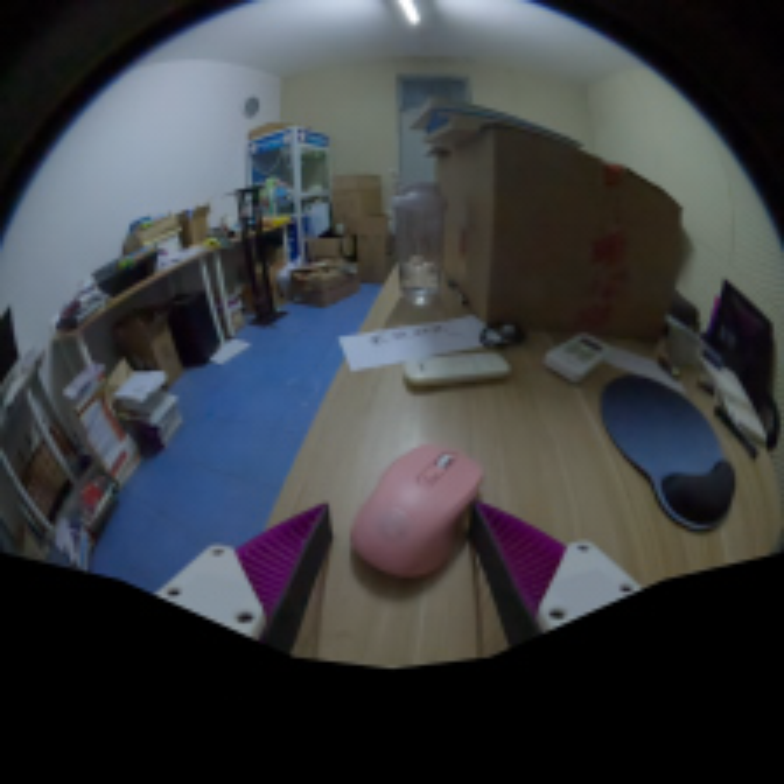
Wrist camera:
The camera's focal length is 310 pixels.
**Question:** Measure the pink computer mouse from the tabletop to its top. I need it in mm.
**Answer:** 49

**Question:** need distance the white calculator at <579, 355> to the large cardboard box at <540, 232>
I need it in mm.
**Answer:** 177

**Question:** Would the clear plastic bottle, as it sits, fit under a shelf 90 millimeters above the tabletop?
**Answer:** No

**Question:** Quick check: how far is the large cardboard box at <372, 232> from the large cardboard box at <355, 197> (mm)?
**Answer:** 437

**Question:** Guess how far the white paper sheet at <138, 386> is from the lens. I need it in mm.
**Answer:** 1083

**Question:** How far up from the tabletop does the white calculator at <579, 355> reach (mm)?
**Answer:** 19

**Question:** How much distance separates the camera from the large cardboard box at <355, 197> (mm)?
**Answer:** 2676

